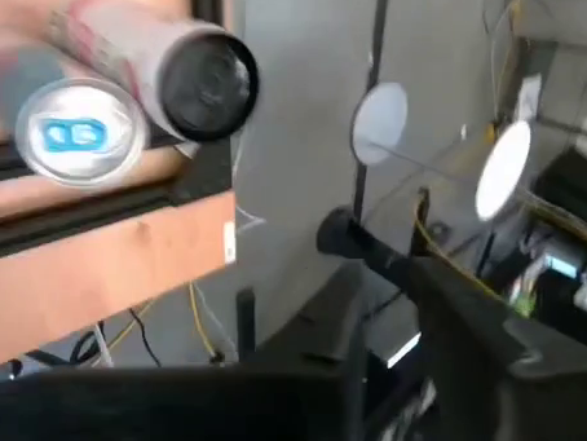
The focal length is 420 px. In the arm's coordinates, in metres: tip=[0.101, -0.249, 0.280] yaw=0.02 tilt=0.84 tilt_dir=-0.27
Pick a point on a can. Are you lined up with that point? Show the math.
Can: at (74, 122)
Going straight down, the gripper lands at: (127, 126)
Offset right in the picture ≈ -0.021 m
Offset up in the picture ≈ 0.007 m
Picture right, in the arm's axes = (cos(yaw), sin(yaw)) = (cos(0.02), sin(0.02)) = (1.000, 0.020)
Picture up, in the arm's axes = (-sin(yaw), cos(yaw)) = (-0.020, 1.000)
Move = offset right · picture right + offset up · picture up = -0.021 · (1.000, 0.020) + 0.007 · (-0.020, 1.000) = (-0.021, 0.007) m
Target = tip + move = (0.101, -0.249) + (-0.021, 0.007) = (0.080, -0.242) m
Length of the move = √((-0.021)² + 0.007²) = 0.022 m
Lined up (within 0.02 m)? 0.022 ≥ 0.02, so no
